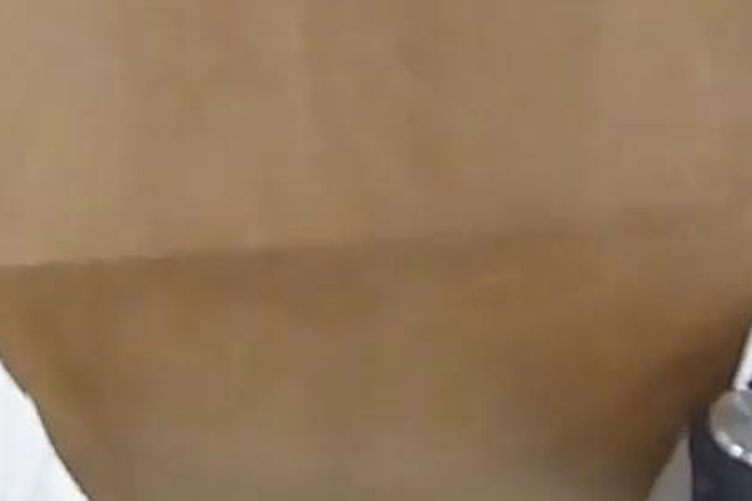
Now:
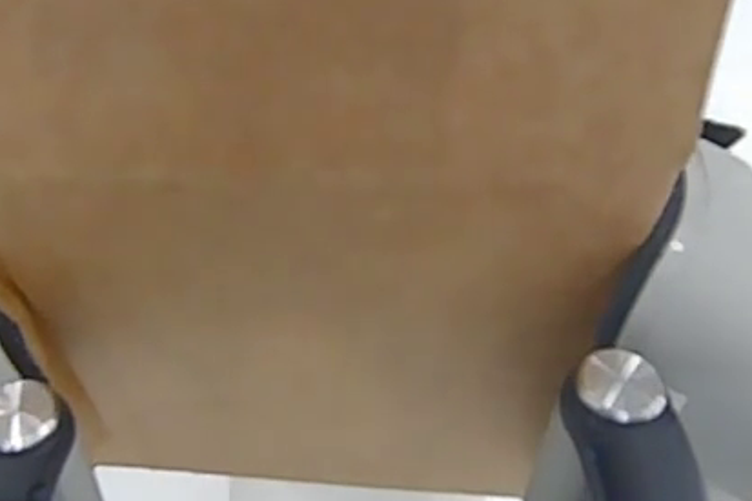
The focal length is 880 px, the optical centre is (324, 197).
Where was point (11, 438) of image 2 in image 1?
moved
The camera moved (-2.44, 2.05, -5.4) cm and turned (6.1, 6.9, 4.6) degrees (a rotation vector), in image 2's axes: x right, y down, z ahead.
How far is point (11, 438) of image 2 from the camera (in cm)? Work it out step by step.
In image 1: it moved, so can't triangulate
Estimated depth: about 8.4 cm
